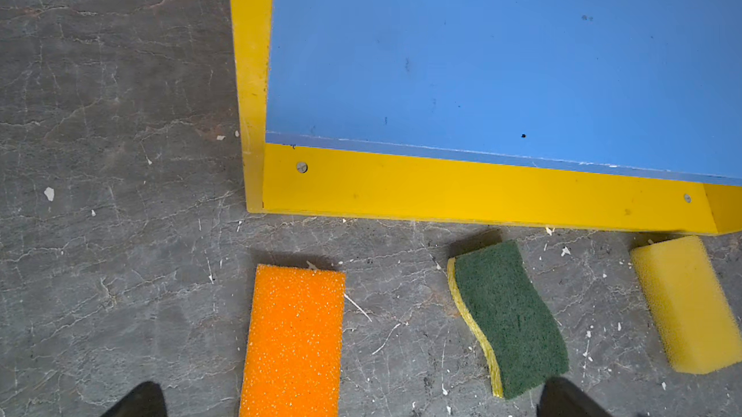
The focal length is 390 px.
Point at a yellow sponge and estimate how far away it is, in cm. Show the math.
Pixel: (693, 317)
Opposite edges: (653, 317), (722, 292)
Size in pixels = √((722 - 653)² + (317 - 292)²) = 73 px
True size ≈ 6.9 cm
Distance from the camera = focal length · true size / size in pixels = 390 · 6.9 / 73 = 36.9 cm
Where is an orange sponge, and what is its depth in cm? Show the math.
Pixel: (295, 334)
Opposite edges: (246, 356), (340, 365)
Size in pixels = √((340 - 246)² + (365 - 356)²) = 94 px
True size ≈ 6.7 cm
Distance from the camera = focal length · true size / size in pixels = 390 · 6.7 / 94 = 27.8 cm
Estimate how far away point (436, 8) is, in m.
0.244
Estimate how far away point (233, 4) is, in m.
0.114
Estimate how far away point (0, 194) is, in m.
0.286
